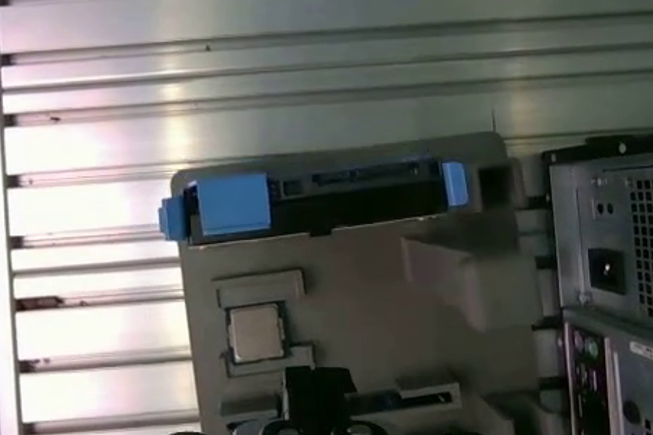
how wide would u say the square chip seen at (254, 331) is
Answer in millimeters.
34 mm.
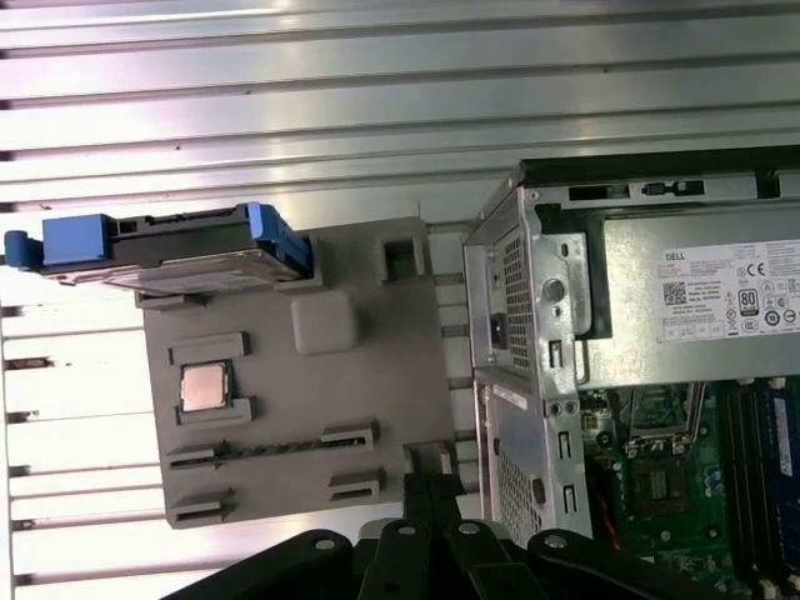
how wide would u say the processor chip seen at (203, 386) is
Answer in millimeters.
33 mm.
